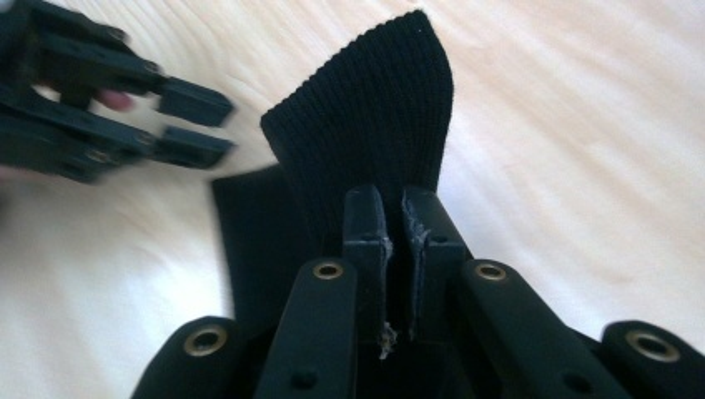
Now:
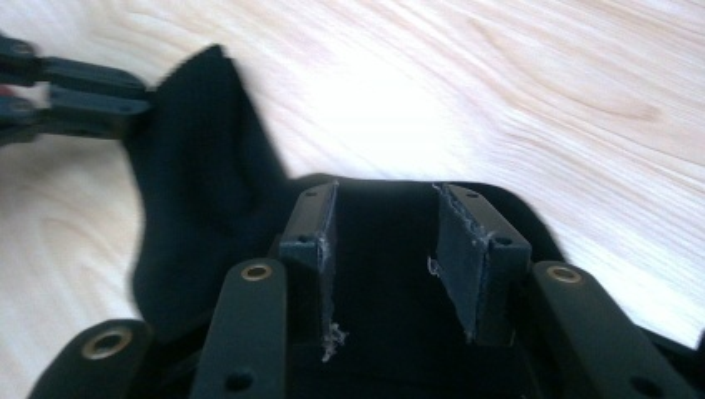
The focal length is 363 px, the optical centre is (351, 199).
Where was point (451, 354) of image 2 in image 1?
out of view
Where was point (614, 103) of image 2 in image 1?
[604, 265]
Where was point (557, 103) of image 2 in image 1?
[563, 254]
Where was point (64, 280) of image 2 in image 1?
[147, 307]
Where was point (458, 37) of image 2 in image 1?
[498, 177]
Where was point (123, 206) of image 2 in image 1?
[205, 255]
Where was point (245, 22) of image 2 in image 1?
hidden
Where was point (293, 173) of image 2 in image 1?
hidden
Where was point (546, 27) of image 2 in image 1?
[567, 187]
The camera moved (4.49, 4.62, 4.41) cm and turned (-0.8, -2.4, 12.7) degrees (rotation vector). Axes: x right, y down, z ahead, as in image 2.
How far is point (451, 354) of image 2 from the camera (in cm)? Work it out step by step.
In image 1: out of view, so can't triangulate
Estimated depth ≈ 13.1 cm
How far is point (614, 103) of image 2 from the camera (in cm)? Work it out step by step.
In image 1: (604, 265)
Lens distortion: small
With the camera's turn undone = (604, 265) rotated by (0.8, 2.4, -12.7) degrees = (635, 201)
Disparity in y = 201 − 103 = 98 px
Pixels from centre = 201 − 199 = 2 px
Depth = (focal length × move down − pixels from centre × move ahead) / disparity = (363 × 4.62 − 2 × 4.41) / 98 = (1677.06 − 8.82) / 98 = 1668.24 / 98 = 17.0 cm
